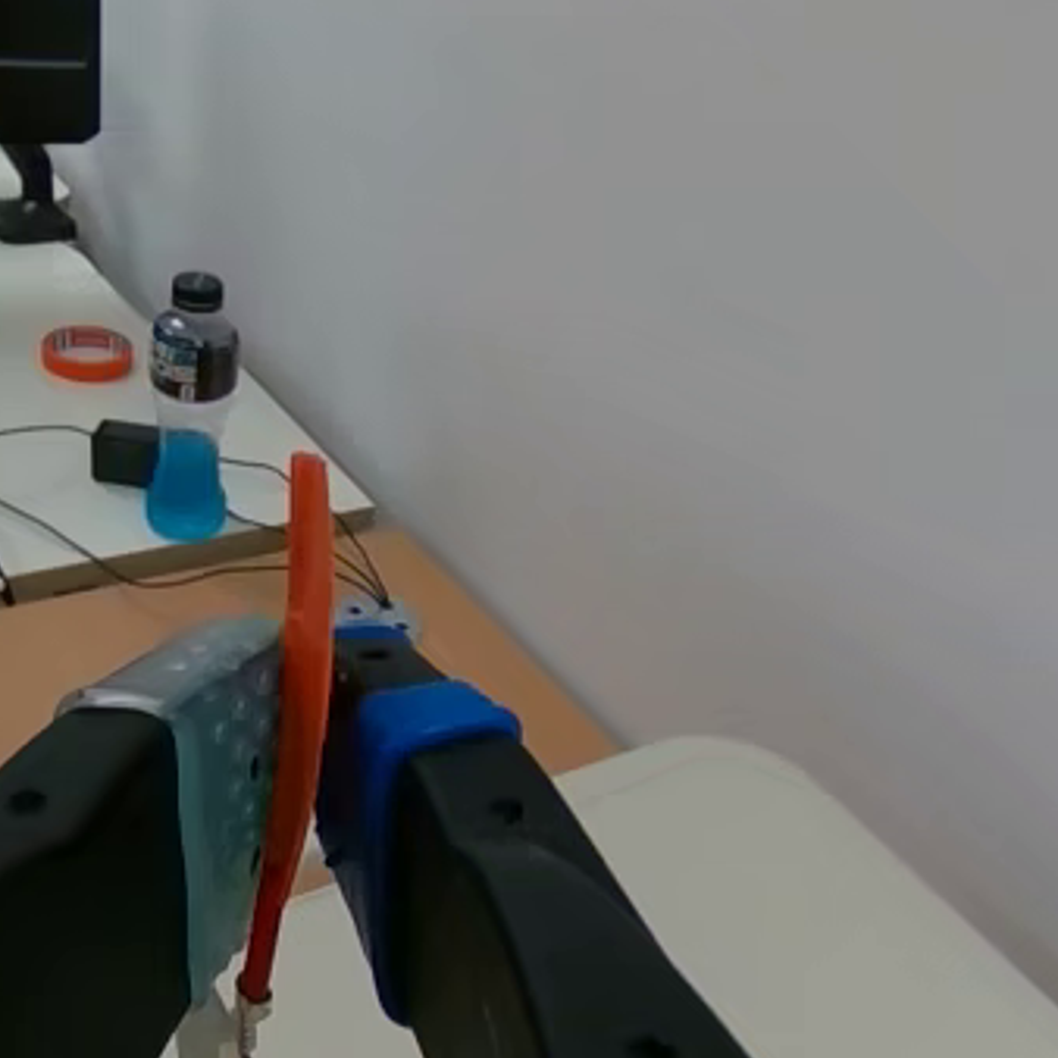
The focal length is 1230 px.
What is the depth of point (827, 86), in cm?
66.9
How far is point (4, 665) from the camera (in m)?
0.91
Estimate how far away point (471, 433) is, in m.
1.03
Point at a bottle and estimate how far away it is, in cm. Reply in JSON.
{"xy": [192, 364], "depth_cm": 95.7}
